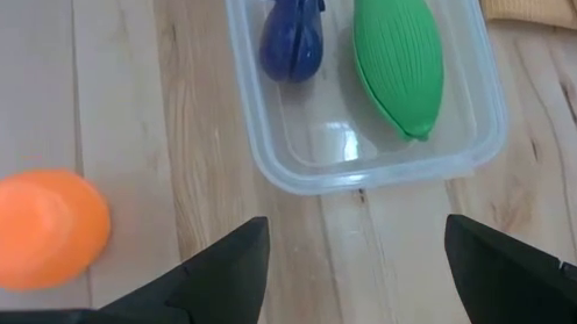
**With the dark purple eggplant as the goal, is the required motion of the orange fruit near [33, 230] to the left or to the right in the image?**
right

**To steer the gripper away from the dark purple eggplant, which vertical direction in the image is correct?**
down

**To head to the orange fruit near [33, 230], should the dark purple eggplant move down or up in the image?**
down

